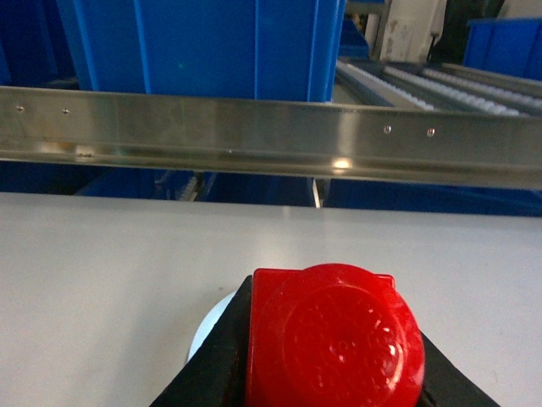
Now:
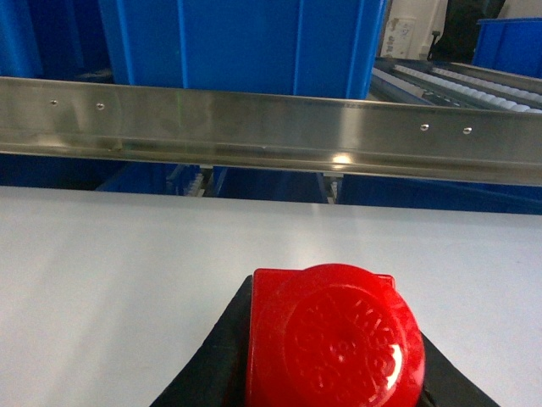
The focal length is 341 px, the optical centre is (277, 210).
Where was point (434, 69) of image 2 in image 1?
[424, 71]
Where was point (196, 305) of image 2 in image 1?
[157, 308]
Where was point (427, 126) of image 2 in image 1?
[390, 128]
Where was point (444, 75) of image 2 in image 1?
[432, 77]
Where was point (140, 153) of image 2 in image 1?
[108, 158]
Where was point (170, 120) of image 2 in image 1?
[135, 125]
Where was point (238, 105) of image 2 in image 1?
[200, 109]
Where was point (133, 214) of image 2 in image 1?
[105, 218]
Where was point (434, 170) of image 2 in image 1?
[401, 171]
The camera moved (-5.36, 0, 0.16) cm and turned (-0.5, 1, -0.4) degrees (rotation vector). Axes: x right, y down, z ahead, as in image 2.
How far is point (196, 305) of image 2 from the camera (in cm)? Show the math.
In image 1: (157, 308)
Lens distortion: small
Without the rotation = (157, 308) rotated by (0.5, -1, 0.4) degrees = (150, 305)
Shift in x = 150 - 196 = -46 px
Pixels from centre = 150 - 277 = -127 px
Depth = (focal length * move right - pixels from centre * move ahead) / shift = (341 * (-5.36) - (-127) * 0.16) / (-46) = (-1827.76 - (-20.32)) / (-46) = -1807.44 / (-46) = 39.3 cm
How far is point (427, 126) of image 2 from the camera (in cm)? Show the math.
In image 1: (390, 128)
Lens distortion: small
Without the rotation = (390, 128) rotated by (0.5, -1, 0.4) degrees = (384, 126)
Shift in x = 384 - 427 = -43 px
Pixels from centre = 384 - 277 = 107 px
Depth = (focal length * move right - pixels from centre * move ahead) / shift = (341 * (-5.36) - 107 * 0.16) / (-43) = (-1827.76 - 17.12) / (-43) = -1844.88 / (-43) = 42.9 cm
